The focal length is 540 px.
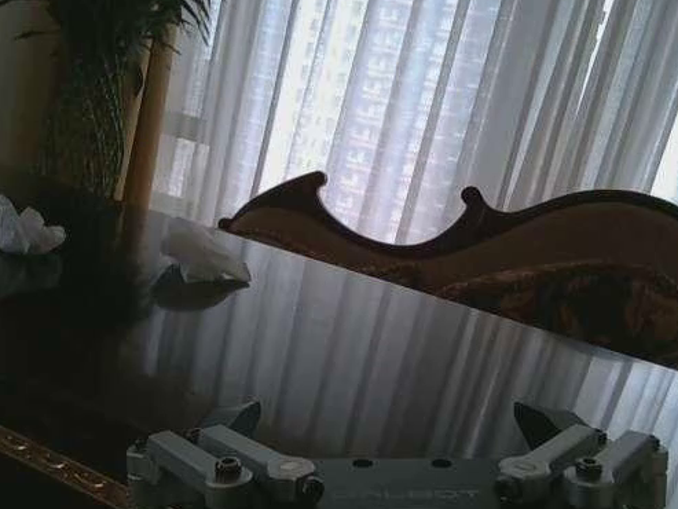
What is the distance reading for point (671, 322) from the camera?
1365 millimetres

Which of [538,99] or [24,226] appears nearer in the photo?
[24,226]

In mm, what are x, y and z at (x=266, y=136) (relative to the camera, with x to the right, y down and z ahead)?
(-352, -572, 2683)

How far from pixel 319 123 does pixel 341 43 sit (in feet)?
1.220

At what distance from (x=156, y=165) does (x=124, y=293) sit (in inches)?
106.19

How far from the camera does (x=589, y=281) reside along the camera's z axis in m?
1.443

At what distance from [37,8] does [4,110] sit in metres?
0.506

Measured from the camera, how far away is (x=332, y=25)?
8.365 feet

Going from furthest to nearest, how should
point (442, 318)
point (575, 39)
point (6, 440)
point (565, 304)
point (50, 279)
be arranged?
point (575, 39) > point (565, 304) > point (442, 318) > point (50, 279) > point (6, 440)

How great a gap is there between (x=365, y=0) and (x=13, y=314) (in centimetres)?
251.1

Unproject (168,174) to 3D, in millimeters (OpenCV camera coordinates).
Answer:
(-896, -422, 2905)

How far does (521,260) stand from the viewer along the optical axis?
5.595 feet

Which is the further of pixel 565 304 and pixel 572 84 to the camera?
pixel 572 84

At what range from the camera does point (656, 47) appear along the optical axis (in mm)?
2138

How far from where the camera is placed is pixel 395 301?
0.529 metres

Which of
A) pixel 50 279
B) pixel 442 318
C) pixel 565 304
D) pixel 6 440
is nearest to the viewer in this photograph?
pixel 6 440

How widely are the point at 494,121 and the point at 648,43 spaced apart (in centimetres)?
66.3

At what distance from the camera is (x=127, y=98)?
2.256 metres

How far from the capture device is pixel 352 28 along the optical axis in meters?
2.518

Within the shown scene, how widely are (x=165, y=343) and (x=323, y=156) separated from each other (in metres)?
2.346

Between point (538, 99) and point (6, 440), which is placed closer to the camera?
point (6, 440)

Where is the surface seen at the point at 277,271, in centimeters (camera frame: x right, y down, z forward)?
(-6.2, 1.8, 54.8)

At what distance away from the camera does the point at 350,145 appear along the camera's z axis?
8.370ft
